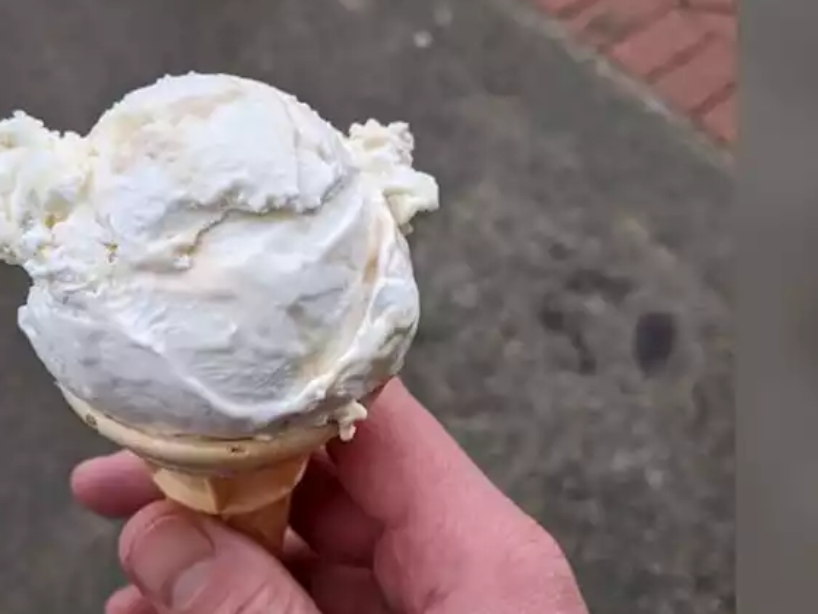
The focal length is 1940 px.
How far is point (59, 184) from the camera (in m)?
0.324
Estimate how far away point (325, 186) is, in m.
0.322
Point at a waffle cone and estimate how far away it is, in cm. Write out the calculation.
Position in the image: (221, 470)
Edges: (66, 401), (292, 490)
Size in the image = √((292 - 66)² + (490 - 401)²) = 243 px
Actual size ≈ 4.5 cm
Distance from the camera = focal length × actual size / size in the image = 1940 × 4.5 / 243 = 35.9 cm
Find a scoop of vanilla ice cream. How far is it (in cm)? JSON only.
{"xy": [206, 255], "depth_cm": 31.7}
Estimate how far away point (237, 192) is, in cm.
31.5
